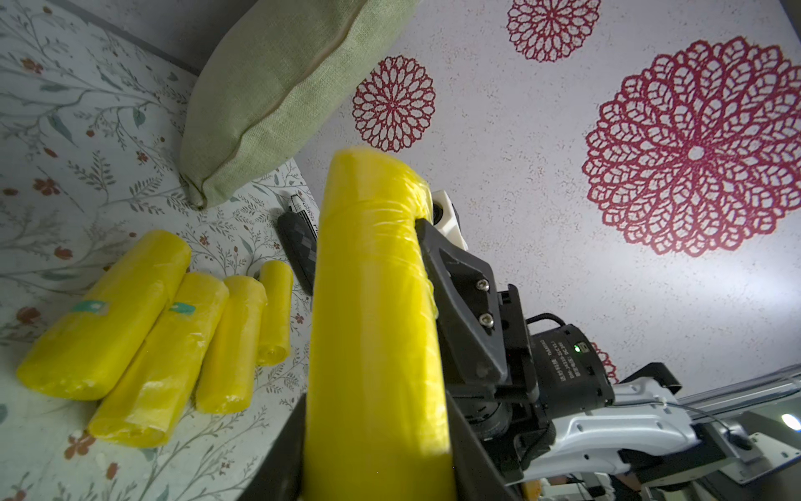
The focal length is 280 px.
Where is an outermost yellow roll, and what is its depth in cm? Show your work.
Position in the image: (73, 366)
Opposite edges: (85, 294), (138, 347)
Span in pixels = √((138 − 85)² + (347 − 294)²) = 75 px
True span ≈ 5.4 cm
Depth = focal length × true span ÷ span in pixels = 280 × 5.4 ÷ 75 = 20.2 cm
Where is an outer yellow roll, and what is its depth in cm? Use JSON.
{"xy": [134, 420], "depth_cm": 19.2}
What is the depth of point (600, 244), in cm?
61.3
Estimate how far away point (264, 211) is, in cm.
49.6
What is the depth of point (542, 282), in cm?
65.5
